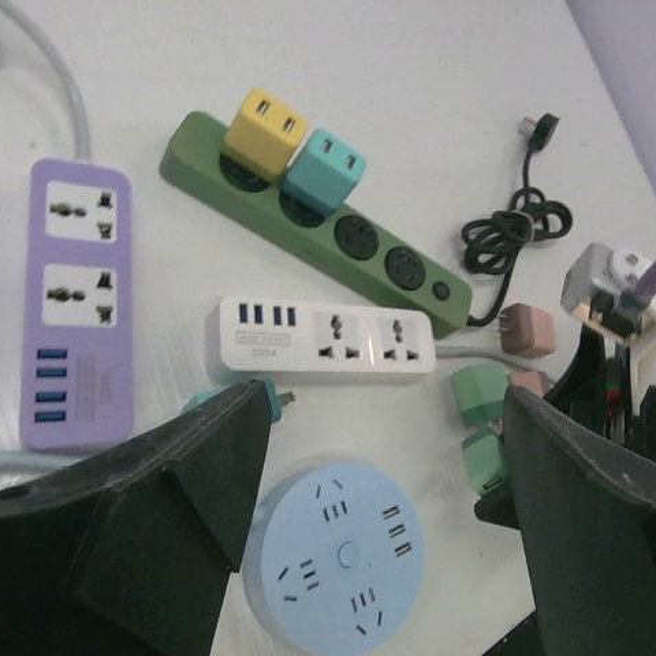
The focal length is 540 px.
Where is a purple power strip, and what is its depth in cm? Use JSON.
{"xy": [77, 361], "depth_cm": 26.6}
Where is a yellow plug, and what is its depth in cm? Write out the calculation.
Location: (263, 137)
Opposite edges: (244, 167), (282, 104)
Span in pixels = √((282 − 244)² + (167 − 104)²) = 74 px
Real span ≈ 4.7 cm
Depth = focal length × real span ÷ span in pixels = 540 × 4.7 ÷ 74 = 34.3 cm
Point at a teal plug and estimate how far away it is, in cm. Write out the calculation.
Location: (327, 171)
Opposite edges: (305, 202), (344, 143)
Span in pixels = √((344 − 305)² + (202 − 143)²) = 71 px
Real span ≈ 4.8 cm
Depth = focal length × real span ÷ span in pixels = 540 × 4.8 ÷ 71 = 36.5 cm
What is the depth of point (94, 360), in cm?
27.1
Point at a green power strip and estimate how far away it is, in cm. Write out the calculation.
Location: (345, 245)
Opposite edges: (173, 138), (463, 326)
Span in pixels = √((463 − 173)² + (326 − 138)²) = 346 px
Real span ≈ 24.3 cm
Depth = focal length × real span ÷ span in pixels = 540 × 24.3 ÷ 346 = 37.9 cm
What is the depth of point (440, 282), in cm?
42.3
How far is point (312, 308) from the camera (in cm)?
35.2
